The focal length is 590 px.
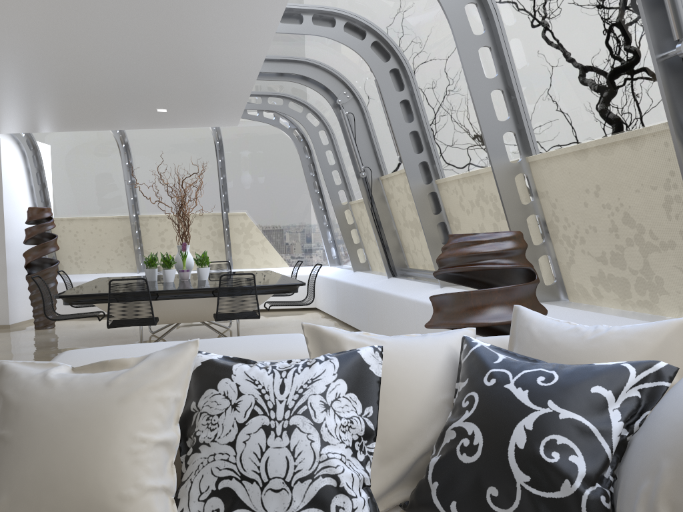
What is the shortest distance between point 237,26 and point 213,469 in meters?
3.96

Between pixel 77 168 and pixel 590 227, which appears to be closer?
pixel 590 227

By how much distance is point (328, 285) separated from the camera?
9.05m

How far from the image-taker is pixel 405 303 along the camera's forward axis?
5792 millimetres

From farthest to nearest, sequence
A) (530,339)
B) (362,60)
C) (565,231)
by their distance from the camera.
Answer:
(362,60) > (565,231) > (530,339)

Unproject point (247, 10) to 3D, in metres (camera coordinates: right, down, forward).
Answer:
(-0.69, -1.79, 4.30)

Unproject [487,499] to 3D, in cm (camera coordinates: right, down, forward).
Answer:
(35, 58, 141)

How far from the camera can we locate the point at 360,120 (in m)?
6.87

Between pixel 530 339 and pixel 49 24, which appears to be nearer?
pixel 530 339

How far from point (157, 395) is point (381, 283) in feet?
18.2

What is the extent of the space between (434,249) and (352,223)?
3.12 metres

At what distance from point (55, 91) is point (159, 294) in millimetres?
2538

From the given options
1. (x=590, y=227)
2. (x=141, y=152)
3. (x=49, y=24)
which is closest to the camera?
(x=590, y=227)

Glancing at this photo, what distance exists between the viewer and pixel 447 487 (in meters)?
1.48

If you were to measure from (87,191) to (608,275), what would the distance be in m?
8.91

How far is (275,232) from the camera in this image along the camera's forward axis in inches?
409

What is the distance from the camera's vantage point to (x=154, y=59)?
212 inches

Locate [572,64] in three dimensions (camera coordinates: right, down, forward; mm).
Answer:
(1331, -1104, 3406)

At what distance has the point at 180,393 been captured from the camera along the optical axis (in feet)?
5.04

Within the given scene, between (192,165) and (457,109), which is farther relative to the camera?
(192,165)

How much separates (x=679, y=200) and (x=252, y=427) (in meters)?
2.48

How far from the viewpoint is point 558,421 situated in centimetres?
140

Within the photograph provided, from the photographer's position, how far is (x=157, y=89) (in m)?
6.44
